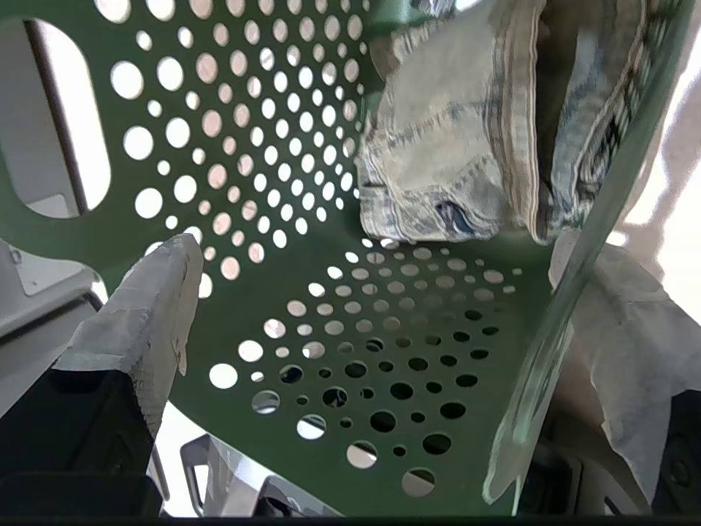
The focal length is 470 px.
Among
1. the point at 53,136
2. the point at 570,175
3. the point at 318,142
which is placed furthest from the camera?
the point at 53,136

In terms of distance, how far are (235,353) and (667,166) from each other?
38.1 centimetres

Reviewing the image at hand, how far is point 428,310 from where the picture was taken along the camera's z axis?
1.313ft

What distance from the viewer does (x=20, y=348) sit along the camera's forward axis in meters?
0.856

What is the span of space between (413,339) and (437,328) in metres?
0.024

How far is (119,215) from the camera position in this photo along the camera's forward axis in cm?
28.3

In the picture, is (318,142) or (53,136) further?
(53,136)

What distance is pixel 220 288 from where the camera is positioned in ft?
1.146

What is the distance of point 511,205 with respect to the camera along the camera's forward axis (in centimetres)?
33.6

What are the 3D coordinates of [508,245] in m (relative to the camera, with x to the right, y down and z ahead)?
(0.141, -0.016, 0.430)

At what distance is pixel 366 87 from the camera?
0.439m

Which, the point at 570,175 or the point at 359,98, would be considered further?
the point at 359,98

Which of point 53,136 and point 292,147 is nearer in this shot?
point 292,147

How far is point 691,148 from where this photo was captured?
0.389 meters

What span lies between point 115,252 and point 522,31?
27.1 centimetres

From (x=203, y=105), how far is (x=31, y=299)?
0.737 m

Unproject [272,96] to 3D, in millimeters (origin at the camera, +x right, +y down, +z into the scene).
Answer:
(-61, -127, 359)

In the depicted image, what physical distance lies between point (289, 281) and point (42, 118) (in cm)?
62.9

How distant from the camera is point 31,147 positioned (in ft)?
2.469

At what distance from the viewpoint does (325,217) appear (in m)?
0.440

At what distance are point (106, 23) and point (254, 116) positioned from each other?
12.6 cm

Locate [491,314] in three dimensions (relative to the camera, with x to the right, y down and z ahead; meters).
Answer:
(0.115, 0.043, 0.395)

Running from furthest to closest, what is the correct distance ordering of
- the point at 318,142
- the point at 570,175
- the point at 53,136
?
the point at 53,136, the point at 318,142, the point at 570,175
